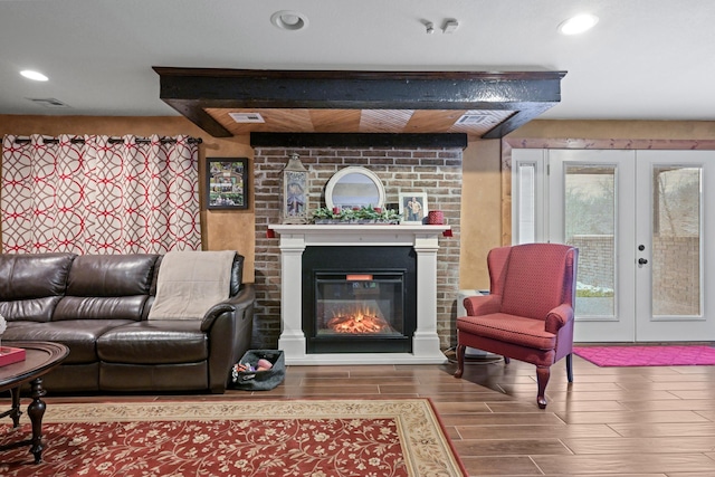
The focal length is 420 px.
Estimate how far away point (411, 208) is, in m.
3.924
